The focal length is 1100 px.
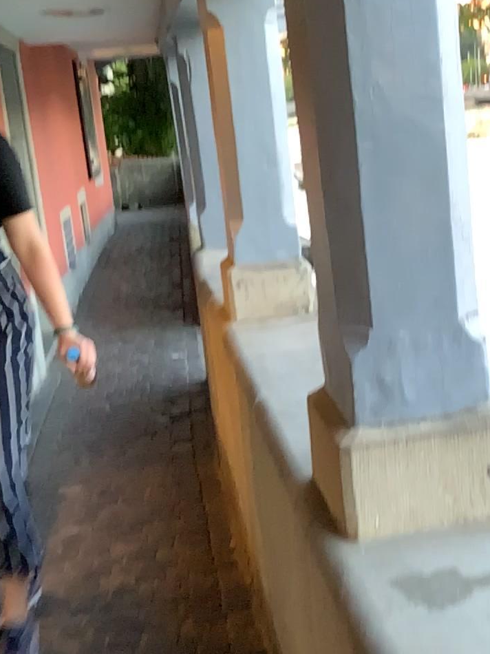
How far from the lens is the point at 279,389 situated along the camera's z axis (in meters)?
2.66

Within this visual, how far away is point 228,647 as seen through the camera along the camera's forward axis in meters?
2.95

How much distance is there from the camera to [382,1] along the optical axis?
62.8 inches

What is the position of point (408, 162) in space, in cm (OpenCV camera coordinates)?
(24, -24, 163)

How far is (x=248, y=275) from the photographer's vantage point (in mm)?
3710

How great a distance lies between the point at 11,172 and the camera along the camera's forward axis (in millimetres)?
2951

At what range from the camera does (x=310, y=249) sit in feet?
5.95

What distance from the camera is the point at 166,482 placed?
4370 mm

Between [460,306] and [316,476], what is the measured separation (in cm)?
44

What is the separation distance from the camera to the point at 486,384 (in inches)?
76.0

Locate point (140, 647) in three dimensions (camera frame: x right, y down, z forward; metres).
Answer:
(-0.29, 0.87, 3.00)

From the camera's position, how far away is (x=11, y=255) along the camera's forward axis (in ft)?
9.82

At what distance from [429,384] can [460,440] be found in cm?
10

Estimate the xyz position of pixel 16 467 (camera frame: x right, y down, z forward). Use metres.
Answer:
(-0.60, 0.37, 2.91)
